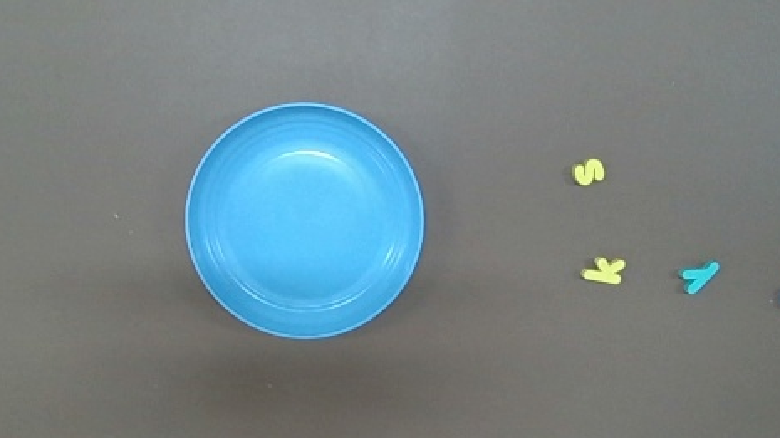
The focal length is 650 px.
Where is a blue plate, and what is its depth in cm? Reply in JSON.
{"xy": [306, 202], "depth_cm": 55.1}
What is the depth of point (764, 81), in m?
0.544
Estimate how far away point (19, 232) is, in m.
0.560
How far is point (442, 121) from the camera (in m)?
0.547
